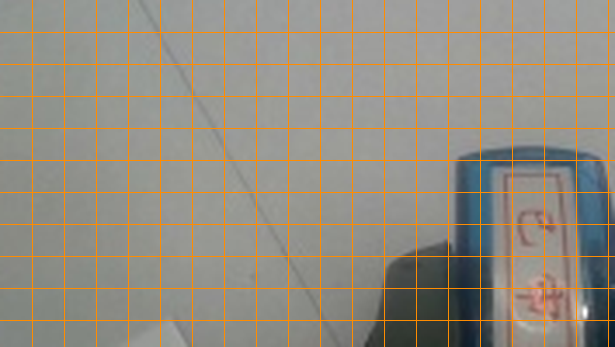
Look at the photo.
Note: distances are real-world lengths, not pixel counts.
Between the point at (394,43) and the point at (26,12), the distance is 89 mm.
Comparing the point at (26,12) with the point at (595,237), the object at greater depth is the point at (26,12).
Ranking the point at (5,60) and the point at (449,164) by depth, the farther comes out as the point at (5,60).
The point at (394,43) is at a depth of 185 mm.
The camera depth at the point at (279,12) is 194 mm.
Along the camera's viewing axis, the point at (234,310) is 159 mm out.
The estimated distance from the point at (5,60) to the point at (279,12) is 64 mm.
